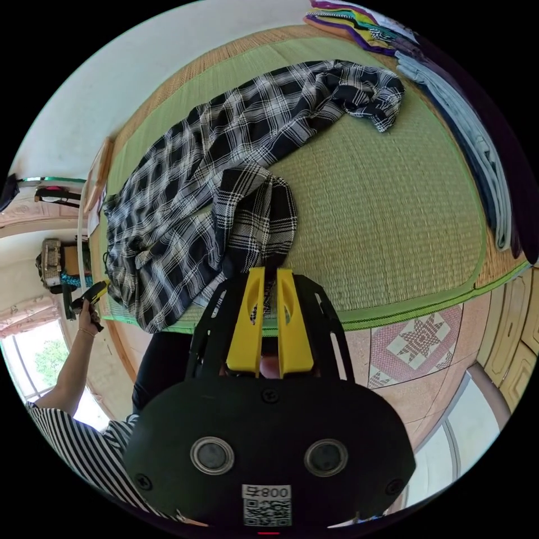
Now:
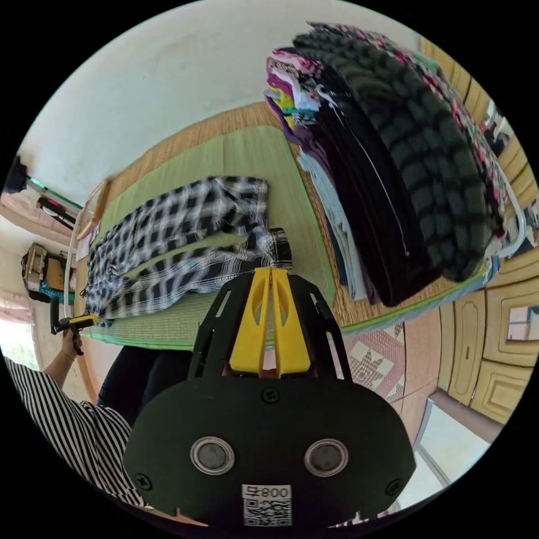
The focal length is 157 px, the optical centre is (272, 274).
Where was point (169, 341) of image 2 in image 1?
hidden
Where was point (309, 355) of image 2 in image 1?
on the gripper
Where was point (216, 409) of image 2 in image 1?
on the gripper
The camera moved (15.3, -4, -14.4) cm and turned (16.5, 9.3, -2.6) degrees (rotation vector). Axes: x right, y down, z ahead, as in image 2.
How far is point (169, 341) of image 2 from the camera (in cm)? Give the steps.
In image 1: hidden, so can't triangulate
Depth by eye ≈ 30.3 cm
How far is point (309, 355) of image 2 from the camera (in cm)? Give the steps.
In image 1: it moves with the camera, so can't triangulate
Depth by eye ≈ 6.3 cm
